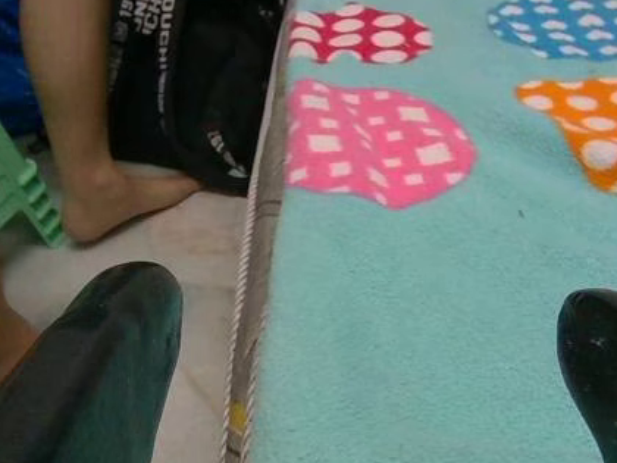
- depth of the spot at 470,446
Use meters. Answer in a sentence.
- By my estimate, the spot at 470,446 is 0.195 metres from the camera.
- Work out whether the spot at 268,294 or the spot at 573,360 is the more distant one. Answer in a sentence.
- For the spot at 268,294 versus the spot at 573,360, the deeper object is the spot at 268,294.
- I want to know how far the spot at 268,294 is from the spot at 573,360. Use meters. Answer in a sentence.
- The distance from the spot at 268,294 to the spot at 573,360 is 0.167 metres.
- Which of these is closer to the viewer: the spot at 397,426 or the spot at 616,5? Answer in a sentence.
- Between the spot at 397,426 and the spot at 616,5, the one that comes first in depth is the spot at 397,426.
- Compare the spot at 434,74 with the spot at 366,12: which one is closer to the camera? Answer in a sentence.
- Of the spot at 434,74 and the spot at 366,12, the lower depth value goes to the spot at 434,74.
